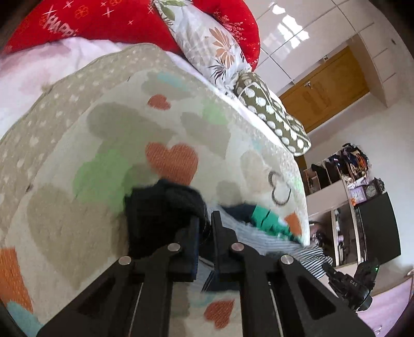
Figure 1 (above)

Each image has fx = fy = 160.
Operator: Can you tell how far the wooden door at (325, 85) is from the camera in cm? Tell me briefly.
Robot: 176.0 cm, roughly.
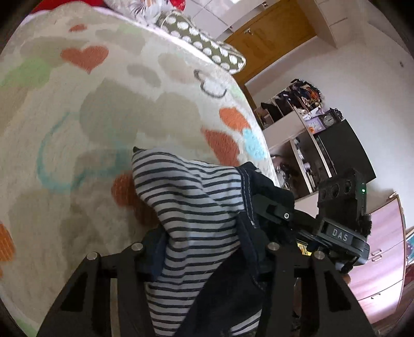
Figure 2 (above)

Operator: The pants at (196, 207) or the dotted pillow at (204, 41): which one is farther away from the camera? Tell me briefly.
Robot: The dotted pillow is deeper.
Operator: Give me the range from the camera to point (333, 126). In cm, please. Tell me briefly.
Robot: About 132.5 cm from the camera.
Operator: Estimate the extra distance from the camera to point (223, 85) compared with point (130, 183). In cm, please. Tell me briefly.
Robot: Roughly 29.5 cm farther from the camera.
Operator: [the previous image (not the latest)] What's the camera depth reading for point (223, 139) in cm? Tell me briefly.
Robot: I'd say 34.2 cm.
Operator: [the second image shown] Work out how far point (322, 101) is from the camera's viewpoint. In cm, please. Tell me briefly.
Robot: Roughly 153.0 cm.
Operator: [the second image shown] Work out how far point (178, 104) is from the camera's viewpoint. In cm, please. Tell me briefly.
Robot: Somewhere near 24.4 cm.
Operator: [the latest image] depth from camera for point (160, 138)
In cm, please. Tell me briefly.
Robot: Roughly 19.0 cm from the viewpoint.
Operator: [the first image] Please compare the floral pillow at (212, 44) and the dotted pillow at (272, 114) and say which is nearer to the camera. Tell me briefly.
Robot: The floral pillow is closer to the camera.
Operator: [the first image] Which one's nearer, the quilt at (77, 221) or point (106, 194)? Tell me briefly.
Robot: That's the quilt at (77, 221).
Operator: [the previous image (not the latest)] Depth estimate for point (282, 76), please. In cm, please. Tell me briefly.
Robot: It's 149.8 cm away.
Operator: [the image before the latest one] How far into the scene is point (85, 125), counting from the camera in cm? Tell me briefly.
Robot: About 17.5 cm.
